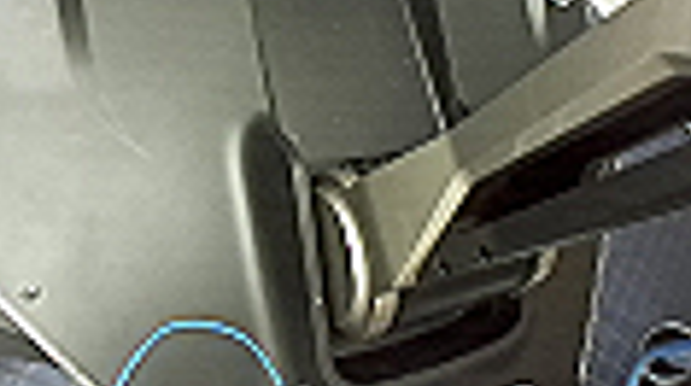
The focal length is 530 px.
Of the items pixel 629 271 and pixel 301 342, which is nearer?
pixel 301 342

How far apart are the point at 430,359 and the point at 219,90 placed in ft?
0.909

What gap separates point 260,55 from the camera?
0.434 m

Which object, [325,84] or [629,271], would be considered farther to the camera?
[629,271]

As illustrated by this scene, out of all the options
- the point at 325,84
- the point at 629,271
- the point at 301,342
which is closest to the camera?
the point at 301,342

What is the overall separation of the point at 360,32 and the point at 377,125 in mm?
99

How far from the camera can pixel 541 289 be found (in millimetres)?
505

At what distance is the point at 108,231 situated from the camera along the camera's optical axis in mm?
360

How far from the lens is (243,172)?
401mm

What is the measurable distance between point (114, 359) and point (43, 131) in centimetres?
15.9

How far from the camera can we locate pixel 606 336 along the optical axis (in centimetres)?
104.1

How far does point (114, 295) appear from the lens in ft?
1.159

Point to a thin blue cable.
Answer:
[143,347]

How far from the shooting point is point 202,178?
0.393m

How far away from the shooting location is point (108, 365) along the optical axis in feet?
1.127

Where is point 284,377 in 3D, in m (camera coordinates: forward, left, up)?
(0.388, 0.046, -0.137)

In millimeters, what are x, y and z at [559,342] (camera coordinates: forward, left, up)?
(509, -212, -148)

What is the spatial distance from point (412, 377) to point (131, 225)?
239 mm
